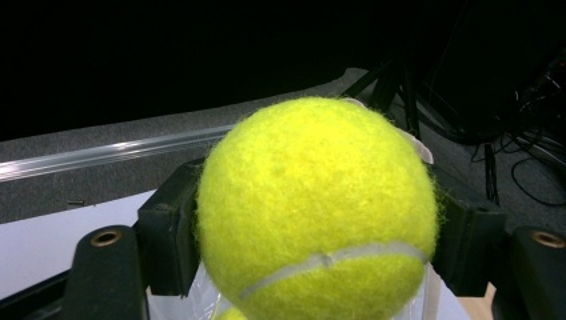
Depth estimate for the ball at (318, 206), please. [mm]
60 mm.
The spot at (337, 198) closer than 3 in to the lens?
Yes.
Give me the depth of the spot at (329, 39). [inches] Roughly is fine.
50 in.
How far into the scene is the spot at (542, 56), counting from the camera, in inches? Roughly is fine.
43 in.
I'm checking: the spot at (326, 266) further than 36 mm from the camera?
Yes.
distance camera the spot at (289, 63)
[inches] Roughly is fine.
50 in.
